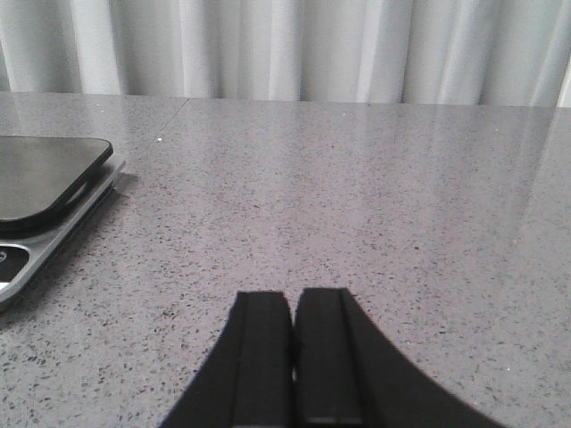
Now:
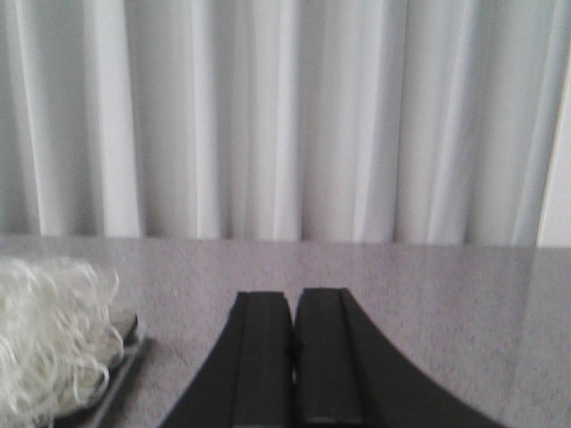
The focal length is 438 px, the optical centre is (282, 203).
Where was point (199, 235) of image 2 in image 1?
[186, 93]
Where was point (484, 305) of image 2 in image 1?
[501, 151]
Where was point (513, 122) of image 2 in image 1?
out of view
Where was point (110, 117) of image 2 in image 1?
out of view
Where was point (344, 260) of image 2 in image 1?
[347, 116]
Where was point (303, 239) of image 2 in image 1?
[302, 98]
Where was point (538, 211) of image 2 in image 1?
[563, 66]
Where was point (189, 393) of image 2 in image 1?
on the gripper
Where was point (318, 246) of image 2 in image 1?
[318, 105]
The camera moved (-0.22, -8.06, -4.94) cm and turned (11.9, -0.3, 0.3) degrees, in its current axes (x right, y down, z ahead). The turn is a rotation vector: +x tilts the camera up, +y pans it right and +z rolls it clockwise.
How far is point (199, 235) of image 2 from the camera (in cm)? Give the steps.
Match in image 1: (186, 93)
Lens distortion: small
Corrected for the turn = (186, 93) rotated by (-11.9, 0.3, -0.3) degrees = (191, 187)
Shift in y = 187 − 235 = -48 px
Pixels from centre = 187 − 203 = -16 px
Depth = (focal length × move down − pixels from centre × move ahead) ÷ shift = (438 × (-8.06) − (-16) × (-4.94)) ÷ (-48) = (-3530.28 − 79.04) ÷ (-48) = -3609.32 ÷ (-48) = 75.2 cm
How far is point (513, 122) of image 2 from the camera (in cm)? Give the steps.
Match in image 1: out of view, so can't triangulate
Depth ≈ 71.3 cm
